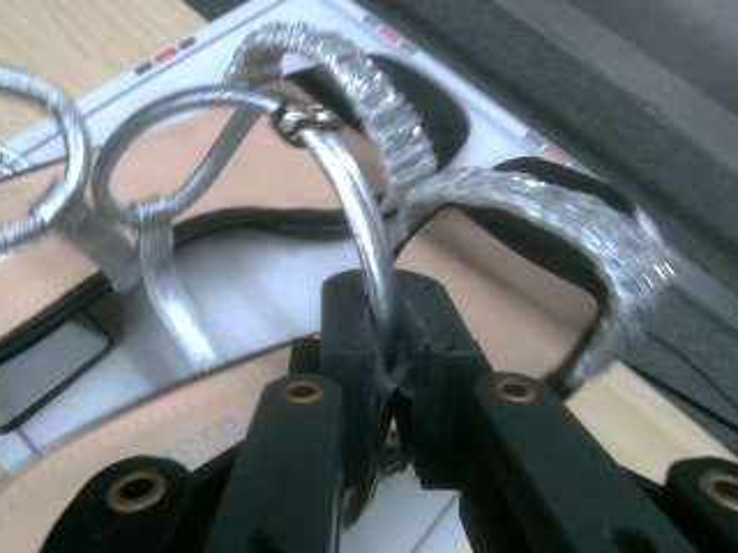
nearest to cam (the surface at (656,429)|the surface at (690,330)) ... surface at (656,429)
nearest to cam (the surface at (688,422)|the surface at (204,61)) ... surface at (204,61)
nearest to cam (the surface at (24,250)|the surface at (254,268)) ... surface at (24,250)
point-to-point distance the surface at (690,330)–the surface at (656,429) (cm) ... 90.0
the surface at (515,63) camera distance (cm) ... 138.2
the surface at (24,250) → the surface at (204,61) length (cm) ... 14.1
